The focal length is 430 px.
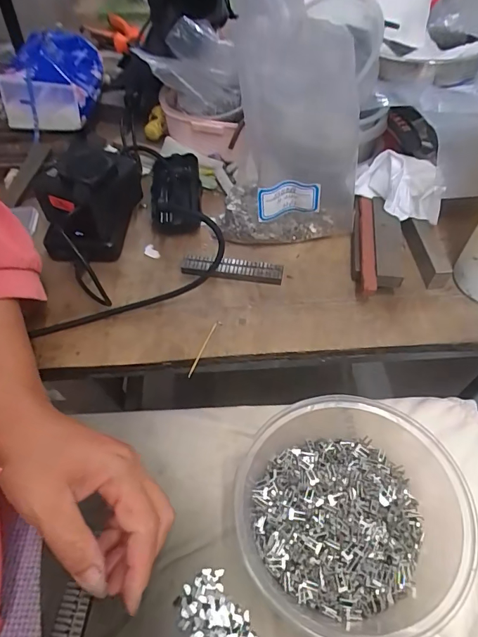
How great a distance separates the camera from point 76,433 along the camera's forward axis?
251 mm

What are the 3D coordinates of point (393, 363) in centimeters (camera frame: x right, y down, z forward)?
(16.0, 4.7, 44.4)

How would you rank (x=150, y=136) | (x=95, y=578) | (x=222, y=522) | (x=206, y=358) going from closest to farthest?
(x=95, y=578) → (x=222, y=522) → (x=206, y=358) → (x=150, y=136)

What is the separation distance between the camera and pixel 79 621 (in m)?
0.276

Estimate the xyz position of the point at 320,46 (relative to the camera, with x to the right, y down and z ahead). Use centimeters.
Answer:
(6.6, -22.1, 34.6)

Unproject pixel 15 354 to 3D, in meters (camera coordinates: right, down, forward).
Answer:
(-0.145, 0.024, 0.277)

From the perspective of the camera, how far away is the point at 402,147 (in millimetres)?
423

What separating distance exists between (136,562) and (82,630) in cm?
9.5

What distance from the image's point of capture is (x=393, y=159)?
16.59 inches

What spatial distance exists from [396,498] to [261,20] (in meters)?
0.485

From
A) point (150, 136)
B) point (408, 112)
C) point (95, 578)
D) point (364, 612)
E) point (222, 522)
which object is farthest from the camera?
point (150, 136)

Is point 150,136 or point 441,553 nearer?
point 441,553

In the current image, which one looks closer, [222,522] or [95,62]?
[222,522]

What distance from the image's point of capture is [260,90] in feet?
1.393

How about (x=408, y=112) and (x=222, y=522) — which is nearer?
(x=222, y=522)

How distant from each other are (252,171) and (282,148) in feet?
0.124

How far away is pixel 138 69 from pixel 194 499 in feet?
1.569

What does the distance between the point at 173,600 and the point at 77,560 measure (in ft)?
0.316

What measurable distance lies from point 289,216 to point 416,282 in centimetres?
14.0

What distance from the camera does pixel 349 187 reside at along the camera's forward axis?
0.431m

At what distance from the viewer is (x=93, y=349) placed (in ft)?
1.222

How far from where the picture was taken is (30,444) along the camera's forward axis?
0.240 meters

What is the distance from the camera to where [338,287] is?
410mm
